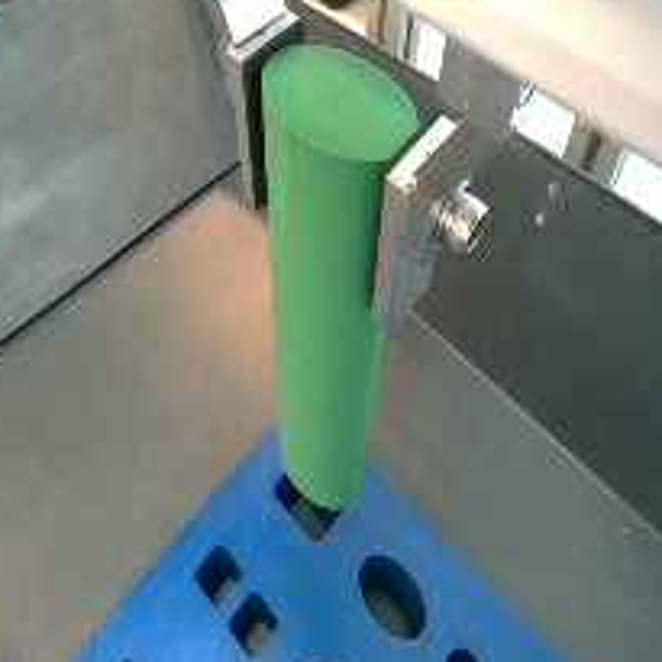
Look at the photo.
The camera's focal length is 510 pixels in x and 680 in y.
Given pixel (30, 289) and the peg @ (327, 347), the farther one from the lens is pixel (30, 289).
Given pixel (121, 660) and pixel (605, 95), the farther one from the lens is pixel (121, 660).
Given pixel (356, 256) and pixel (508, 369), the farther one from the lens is pixel (508, 369).
